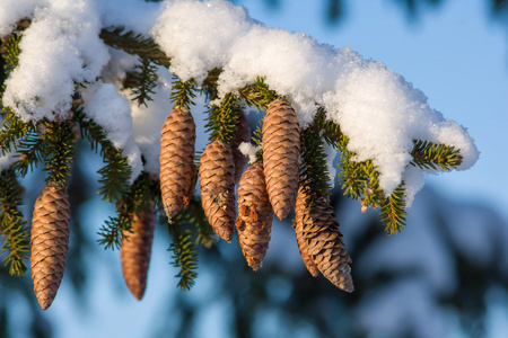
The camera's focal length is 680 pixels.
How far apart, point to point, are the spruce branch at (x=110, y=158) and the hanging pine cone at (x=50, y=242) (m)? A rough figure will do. 0.12
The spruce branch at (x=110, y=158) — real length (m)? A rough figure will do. 0.10
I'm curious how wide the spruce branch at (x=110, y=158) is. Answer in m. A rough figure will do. 0.03
